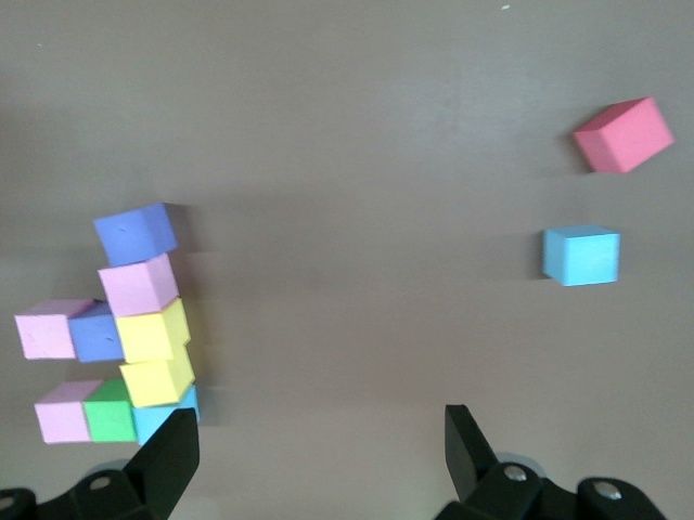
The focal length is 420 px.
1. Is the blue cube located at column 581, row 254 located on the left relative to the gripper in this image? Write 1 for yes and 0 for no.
0
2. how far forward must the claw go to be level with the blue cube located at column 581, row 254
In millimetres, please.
329 millimetres
